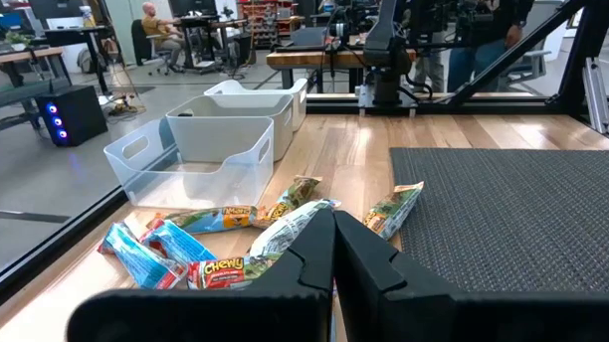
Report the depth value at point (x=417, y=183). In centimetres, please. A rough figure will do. 44 centimeters
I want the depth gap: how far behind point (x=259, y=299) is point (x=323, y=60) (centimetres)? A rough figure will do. 164 centimeters
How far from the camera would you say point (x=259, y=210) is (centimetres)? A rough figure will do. 39 centimeters
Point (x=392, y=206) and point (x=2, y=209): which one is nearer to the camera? point (x=392, y=206)
